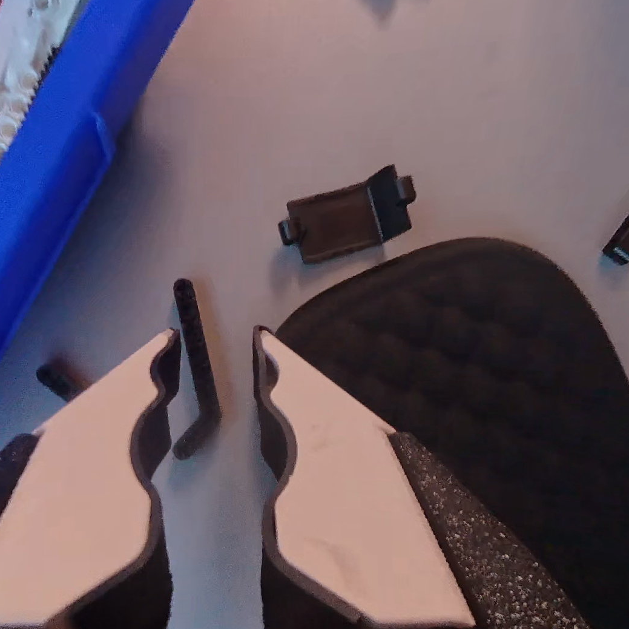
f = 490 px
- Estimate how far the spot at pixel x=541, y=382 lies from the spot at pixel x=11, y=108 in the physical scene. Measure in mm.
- It comes to 197 mm.
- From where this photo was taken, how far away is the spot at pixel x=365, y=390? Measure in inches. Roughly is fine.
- It's 7 in away.
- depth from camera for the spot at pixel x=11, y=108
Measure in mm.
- Around 152 mm.
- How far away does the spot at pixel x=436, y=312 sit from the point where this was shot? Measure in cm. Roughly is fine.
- Looks like 18 cm.
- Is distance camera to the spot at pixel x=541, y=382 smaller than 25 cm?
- Yep
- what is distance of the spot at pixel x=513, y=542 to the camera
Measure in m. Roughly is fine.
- 0.08 m, roughly.
